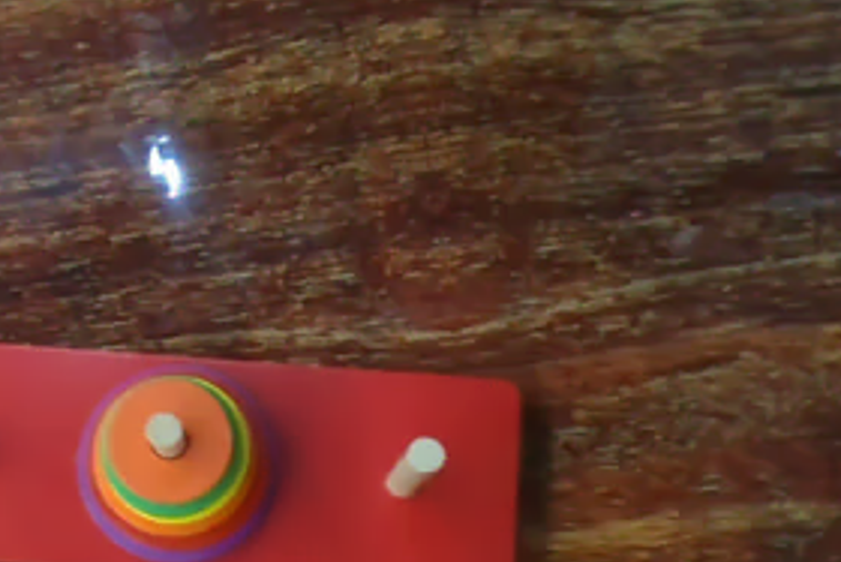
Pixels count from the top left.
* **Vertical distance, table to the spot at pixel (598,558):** 0.0 centimeters.
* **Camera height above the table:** 35.4 centimeters.
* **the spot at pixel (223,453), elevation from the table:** 4.7 centimeters.
